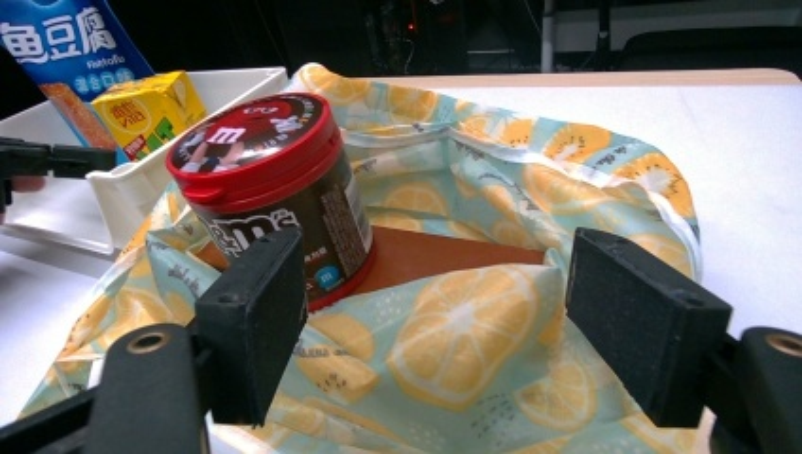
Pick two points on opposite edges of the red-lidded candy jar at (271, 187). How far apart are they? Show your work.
Actual span ~ 9.2 cm
Endpoints: (234, 106), (325, 306)
Span in the image = sqrt((325 - 234)**2 + (306 - 106)**2) = 220 px
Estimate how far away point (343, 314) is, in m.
0.163
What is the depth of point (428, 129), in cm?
25.8
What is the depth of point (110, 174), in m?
0.273
